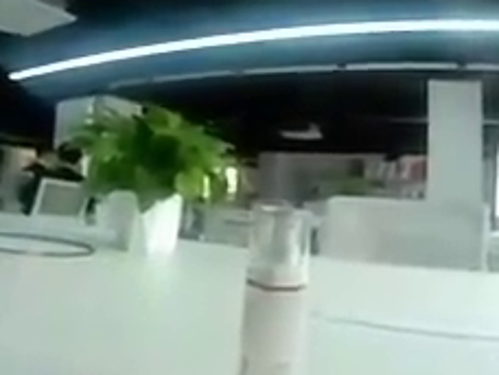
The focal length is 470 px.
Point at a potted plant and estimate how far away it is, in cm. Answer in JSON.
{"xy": [156, 161], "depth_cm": 92.4}
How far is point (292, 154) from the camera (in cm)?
522.2
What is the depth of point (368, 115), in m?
5.132
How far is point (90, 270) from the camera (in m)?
0.703
